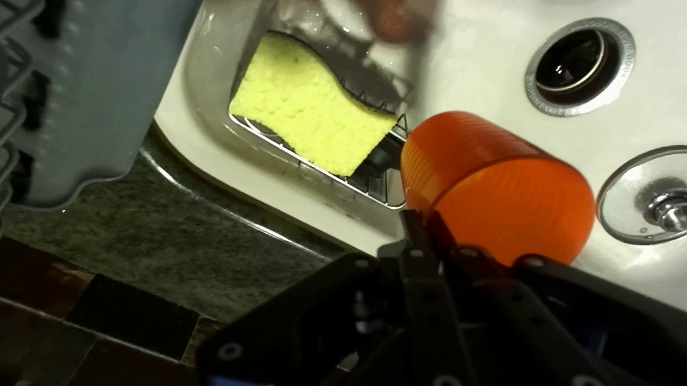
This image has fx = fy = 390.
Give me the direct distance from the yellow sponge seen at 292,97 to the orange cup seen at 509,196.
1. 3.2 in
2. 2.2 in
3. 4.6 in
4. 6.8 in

4

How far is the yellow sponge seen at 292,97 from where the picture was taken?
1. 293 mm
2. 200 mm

1

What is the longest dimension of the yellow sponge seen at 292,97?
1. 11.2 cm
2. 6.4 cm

1

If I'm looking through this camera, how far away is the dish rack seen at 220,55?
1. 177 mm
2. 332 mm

2

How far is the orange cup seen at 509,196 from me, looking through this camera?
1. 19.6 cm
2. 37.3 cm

1

